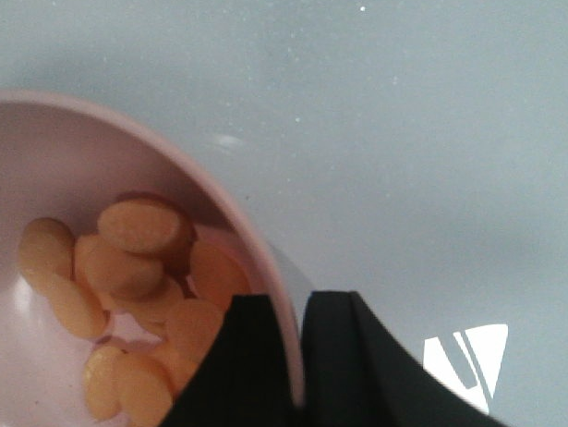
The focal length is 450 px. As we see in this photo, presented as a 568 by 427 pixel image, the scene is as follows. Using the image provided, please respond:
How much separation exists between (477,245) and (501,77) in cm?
5.3

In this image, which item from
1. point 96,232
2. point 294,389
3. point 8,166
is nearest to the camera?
point 294,389

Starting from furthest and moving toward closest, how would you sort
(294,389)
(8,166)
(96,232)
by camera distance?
1. (96,232)
2. (8,166)
3. (294,389)

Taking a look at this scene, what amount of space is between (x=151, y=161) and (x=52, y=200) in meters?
0.038

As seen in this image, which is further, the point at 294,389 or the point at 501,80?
the point at 501,80

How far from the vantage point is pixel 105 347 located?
0.155m

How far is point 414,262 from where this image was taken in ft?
0.488

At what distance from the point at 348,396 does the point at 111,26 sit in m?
0.143

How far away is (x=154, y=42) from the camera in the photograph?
0.515 feet

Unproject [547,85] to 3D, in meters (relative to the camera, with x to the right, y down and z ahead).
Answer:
(0.079, -0.039, 0.137)

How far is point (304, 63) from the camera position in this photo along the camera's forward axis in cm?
14.9

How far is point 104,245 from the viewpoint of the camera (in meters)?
0.144

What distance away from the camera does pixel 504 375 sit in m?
0.148

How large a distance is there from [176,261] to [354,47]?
8.9cm

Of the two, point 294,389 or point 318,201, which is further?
point 318,201

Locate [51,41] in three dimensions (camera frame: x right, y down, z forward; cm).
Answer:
(-8.2, -6.1, 16.2)

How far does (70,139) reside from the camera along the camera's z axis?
0.121m

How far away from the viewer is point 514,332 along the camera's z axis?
0.481 feet

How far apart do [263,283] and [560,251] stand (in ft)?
0.305

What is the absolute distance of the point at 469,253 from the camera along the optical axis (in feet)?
0.482

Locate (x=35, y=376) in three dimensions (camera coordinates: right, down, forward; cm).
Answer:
(-8.3, 5.4, 15.5)

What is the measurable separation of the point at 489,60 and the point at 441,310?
8.0cm
